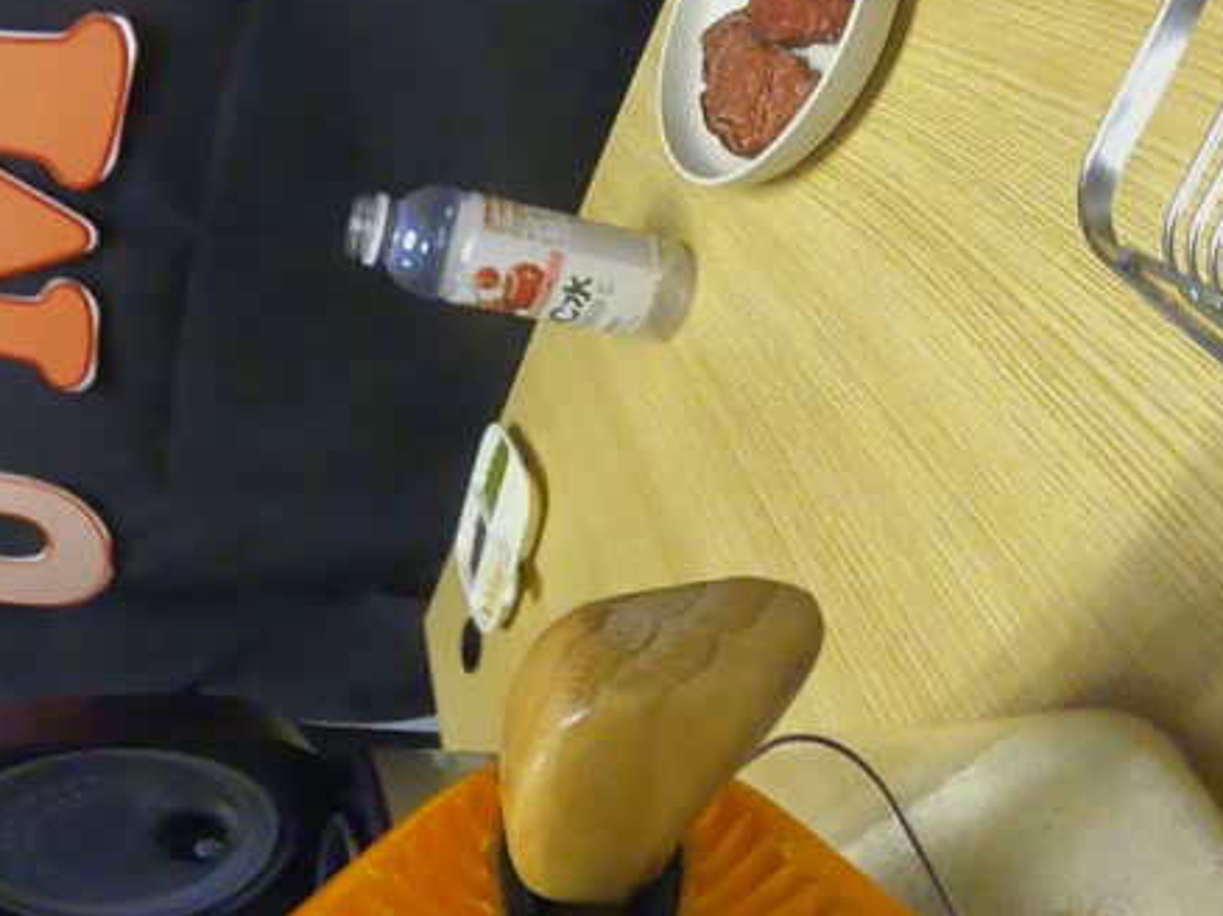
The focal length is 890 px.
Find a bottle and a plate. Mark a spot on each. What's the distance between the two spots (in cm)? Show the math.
Bottle: at (531, 261), depth ≈ 45.3 cm
Plate: at (774, 18), depth ≈ 42.8 cm
Difference across the image ≈ 19.1 cm
Depth difference = 45.3 - 42.8 = 2.5 cm
Total distance = sqrt(difference across the image^2 + depth difference^2) = sqrt(19.1^2 + 2.5^2) = 19.3 cm
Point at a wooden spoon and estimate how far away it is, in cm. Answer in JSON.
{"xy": [638, 724], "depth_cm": 8.9}
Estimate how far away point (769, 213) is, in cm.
44.8
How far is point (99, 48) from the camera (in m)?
0.551
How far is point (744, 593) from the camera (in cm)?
10.4
